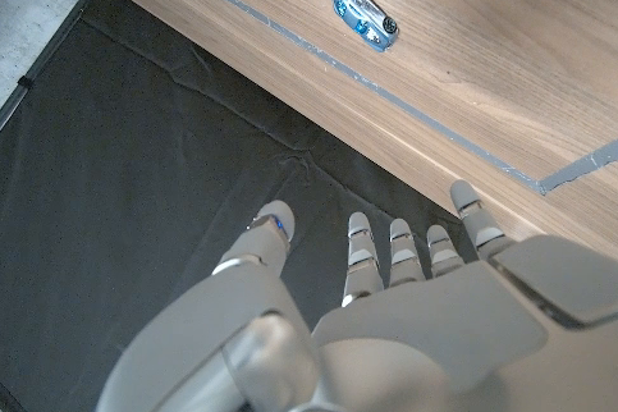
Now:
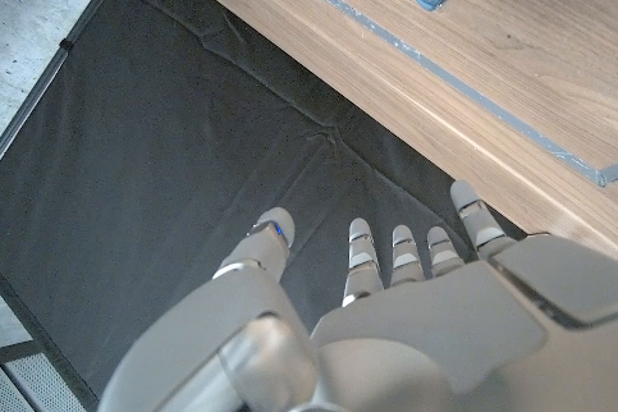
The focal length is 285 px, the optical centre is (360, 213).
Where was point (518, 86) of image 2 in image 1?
[462, 112]
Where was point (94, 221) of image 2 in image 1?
[58, 261]
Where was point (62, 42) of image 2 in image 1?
[20, 80]
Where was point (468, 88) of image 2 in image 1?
[422, 115]
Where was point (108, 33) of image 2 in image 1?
[71, 69]
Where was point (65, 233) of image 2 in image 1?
[26, 276]
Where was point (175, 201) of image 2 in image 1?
[147, 234]
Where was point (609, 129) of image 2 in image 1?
[539, 147]
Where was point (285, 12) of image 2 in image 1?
[253, 47]
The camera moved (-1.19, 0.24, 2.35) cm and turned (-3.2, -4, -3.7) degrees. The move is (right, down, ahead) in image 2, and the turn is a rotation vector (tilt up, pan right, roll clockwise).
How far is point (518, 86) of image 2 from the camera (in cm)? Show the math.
Match in image 1: (462, 112)
Lens distortion: small, but non-square pixels can throw off triangulation
Depth by eye ≈ 27.6 cm
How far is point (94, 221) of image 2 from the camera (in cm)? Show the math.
Match in image 1: (58, 261)
Lens distortion: small
Corrected for the turn = (58, 261) rotated by (3.2, 4, 3.7) degrees = (97, 225)
Parallax in y = 225 - 221 = 4 px, too small to triangulate
Depth by eye ≈ 70.6 cm
